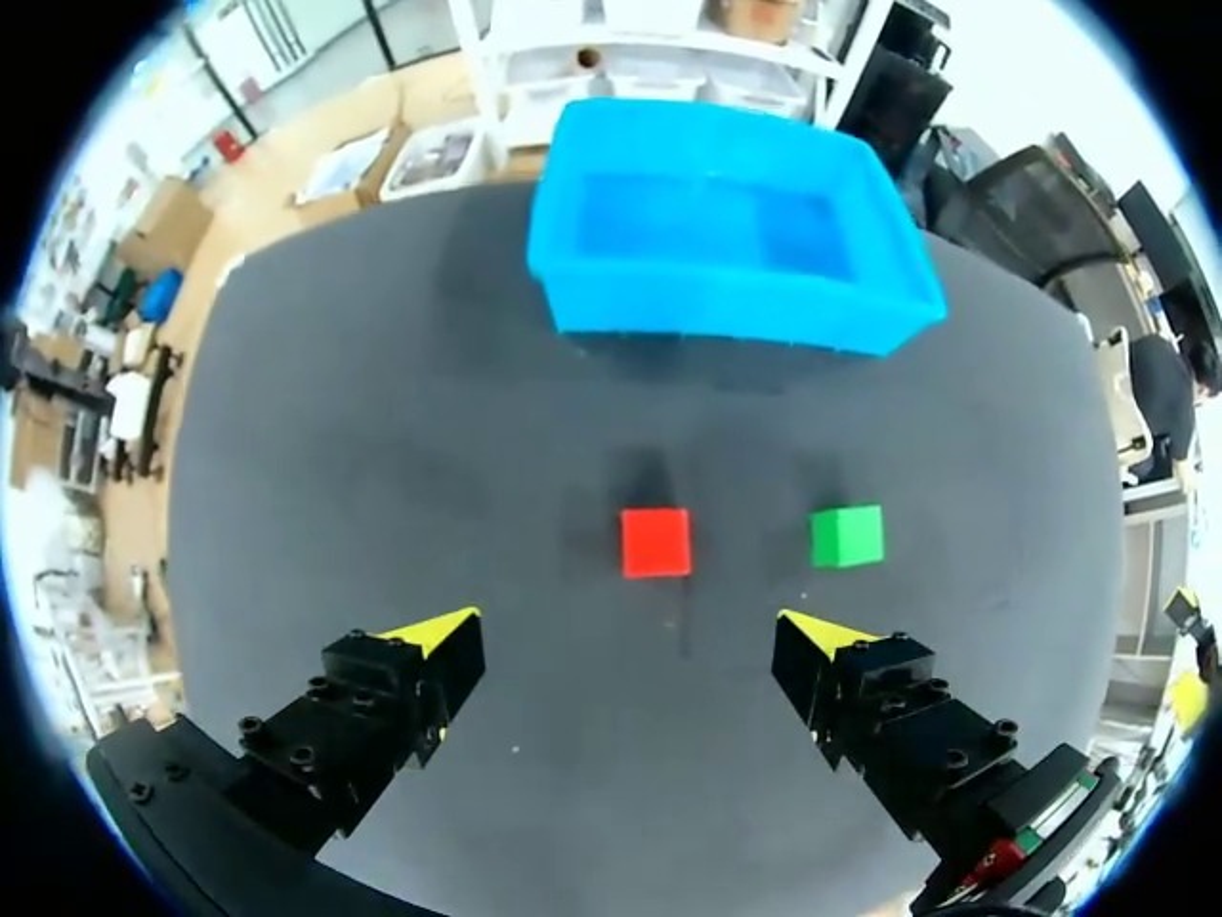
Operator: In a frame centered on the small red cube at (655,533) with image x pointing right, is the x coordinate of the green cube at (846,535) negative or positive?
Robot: positive
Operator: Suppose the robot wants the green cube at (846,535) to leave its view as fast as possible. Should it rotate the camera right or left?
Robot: left
